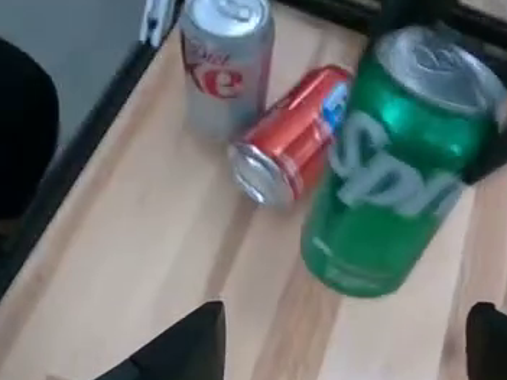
Thinking about the red can at 279,150, would the green can at 426,96 need to go farther away from the camera or closer to the camera to end up in the same spot?

farther

Which way along the left-right axis of the frame is the hand from the red can at 279,150?

right

What horizontal direction in the frame should the green can at 426,96 be shifted so that it lines up with the gripper?

left

